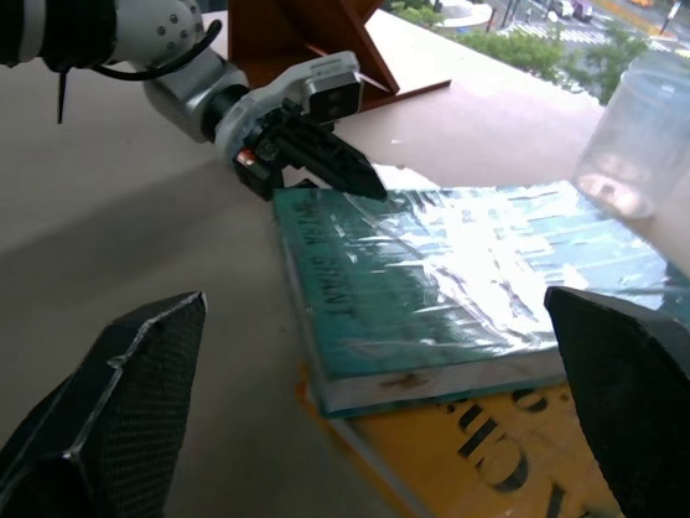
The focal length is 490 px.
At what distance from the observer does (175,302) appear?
0.296ft

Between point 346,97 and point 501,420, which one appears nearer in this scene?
point 501,420

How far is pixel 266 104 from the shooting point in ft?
1.093

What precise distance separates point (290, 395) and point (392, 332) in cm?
5.7

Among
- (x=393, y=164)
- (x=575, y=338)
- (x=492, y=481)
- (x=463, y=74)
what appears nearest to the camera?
(x=575, y=338)

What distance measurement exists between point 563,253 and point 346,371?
16.1 cm

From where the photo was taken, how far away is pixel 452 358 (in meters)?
0.213

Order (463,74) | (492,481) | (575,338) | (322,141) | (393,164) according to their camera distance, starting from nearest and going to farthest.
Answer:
(575,338)
(492,481)
(322,141)
(393,164)
(463,74)

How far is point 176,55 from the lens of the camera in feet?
1.070

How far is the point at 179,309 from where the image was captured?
88 mm

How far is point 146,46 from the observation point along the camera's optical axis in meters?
0.310

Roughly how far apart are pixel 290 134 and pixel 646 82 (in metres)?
0.365

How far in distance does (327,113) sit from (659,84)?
333mm

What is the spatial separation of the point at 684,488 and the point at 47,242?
0.339 m

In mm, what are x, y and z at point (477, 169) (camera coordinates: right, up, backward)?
(130, 88, -484)

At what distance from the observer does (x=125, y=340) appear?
72 mm

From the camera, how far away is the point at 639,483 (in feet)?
0.244

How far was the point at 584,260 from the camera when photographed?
0.937 feet

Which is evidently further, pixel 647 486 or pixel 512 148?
pixel 512 148

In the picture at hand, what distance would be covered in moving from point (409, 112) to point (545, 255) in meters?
0.323

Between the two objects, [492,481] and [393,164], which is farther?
[393,164]

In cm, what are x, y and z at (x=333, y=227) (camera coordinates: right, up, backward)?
(-0.7, 1.9, -28.7)

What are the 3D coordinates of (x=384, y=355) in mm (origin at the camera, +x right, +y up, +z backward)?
(17, -41, -209)
